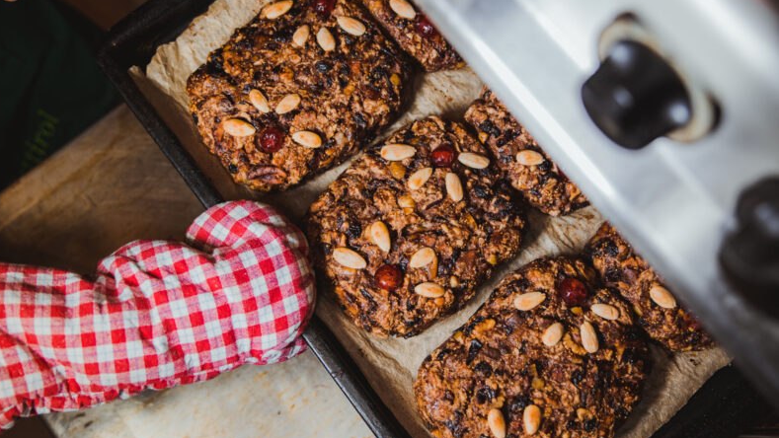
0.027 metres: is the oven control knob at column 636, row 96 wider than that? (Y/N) Y
